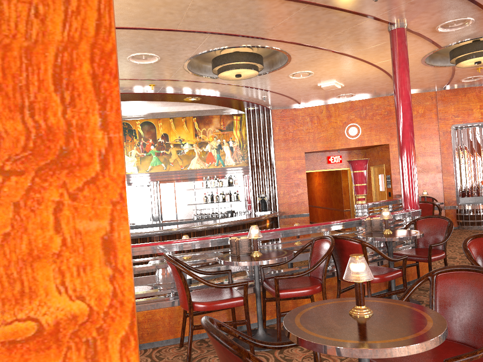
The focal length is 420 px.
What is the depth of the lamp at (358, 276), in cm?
178.7
